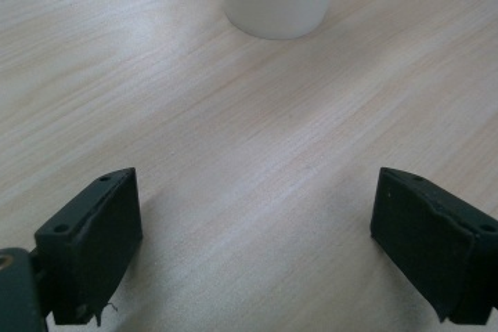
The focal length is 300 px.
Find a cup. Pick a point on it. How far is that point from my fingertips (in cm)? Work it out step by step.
Where the fingertips would meet: at (252, 186), depth ≈ 11.4 cm
Cup: at (275, 14), depth ≈ 14.9 cm
Ahead = object depth − fingertip depth = 14.9 − 11.4 = 3.5 cm
Right of the fingertips ≈ 1.5 cm
Down from the fingertips ≈ -8.3 cm
Straight-line distance = √(ahead² + right² + down²) = √(3.5² + 1.5² + (-8.3)²) = 9.1 cm
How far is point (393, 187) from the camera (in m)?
0.084
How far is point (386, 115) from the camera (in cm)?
13.4
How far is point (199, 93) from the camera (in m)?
0.139
